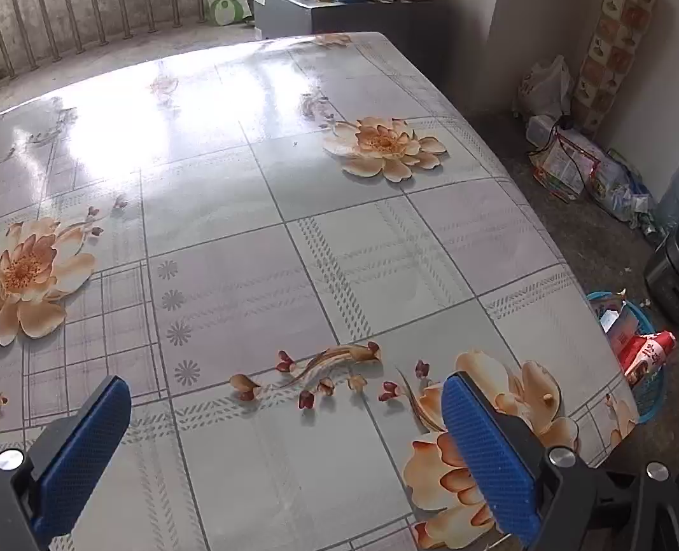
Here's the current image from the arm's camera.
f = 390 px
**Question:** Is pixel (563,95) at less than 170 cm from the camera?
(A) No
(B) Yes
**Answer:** B

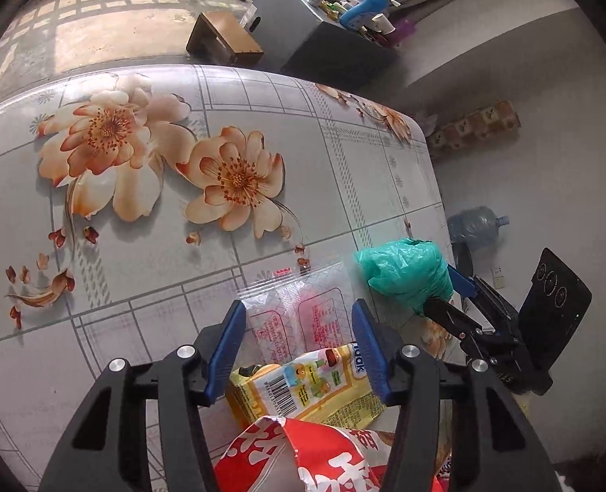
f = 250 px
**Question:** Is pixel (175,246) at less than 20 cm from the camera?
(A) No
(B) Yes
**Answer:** B

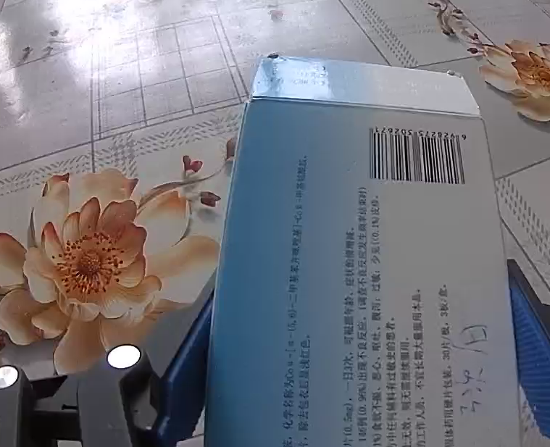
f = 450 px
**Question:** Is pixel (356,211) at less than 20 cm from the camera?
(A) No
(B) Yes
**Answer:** B

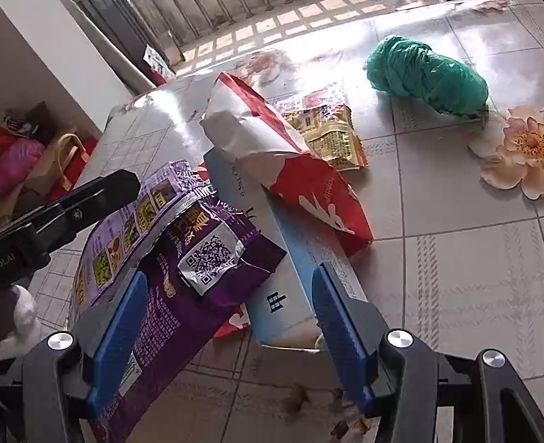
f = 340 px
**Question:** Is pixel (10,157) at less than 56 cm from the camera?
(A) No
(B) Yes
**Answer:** A

